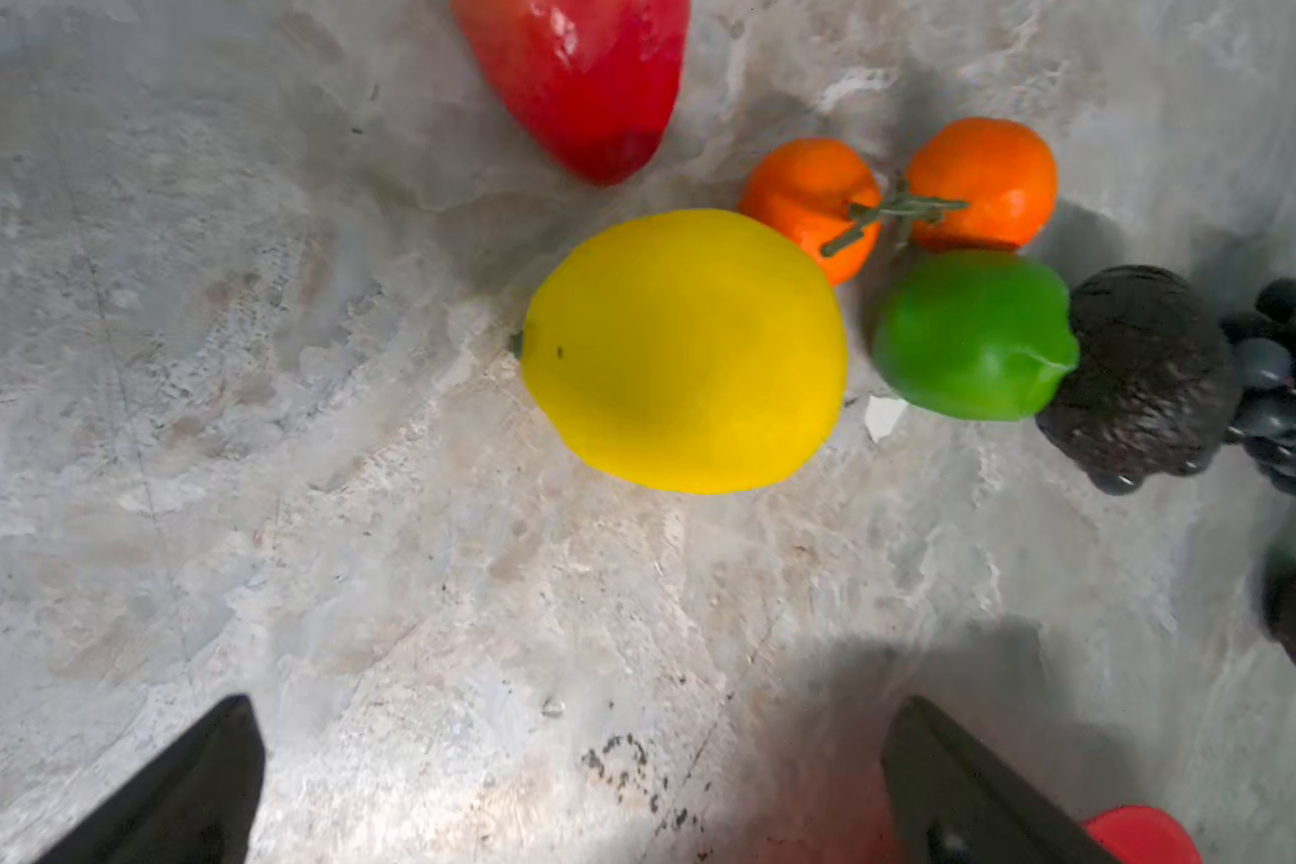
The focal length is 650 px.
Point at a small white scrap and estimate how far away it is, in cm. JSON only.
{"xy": [885, 411], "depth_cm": 22.9}
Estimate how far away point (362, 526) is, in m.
0.170
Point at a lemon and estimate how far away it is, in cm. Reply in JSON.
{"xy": [685, 350], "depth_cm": 13.8}
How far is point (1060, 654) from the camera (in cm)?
26.0
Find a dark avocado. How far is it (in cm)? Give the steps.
Pixel: (1142, 406)
Endpoints: (1119, 473), (1176, 274)
Apparent span = sqrt((1176 - 1119)^2 + (473 - 274)^2) = 207 px
Real span: about 6.5 cm
Distance from the camera = focal length * real span / apparent span = 650 * 6.5 / 207 = 20.4 cm
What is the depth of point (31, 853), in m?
0.146
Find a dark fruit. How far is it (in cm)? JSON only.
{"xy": [1284, 298], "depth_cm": 26.3}
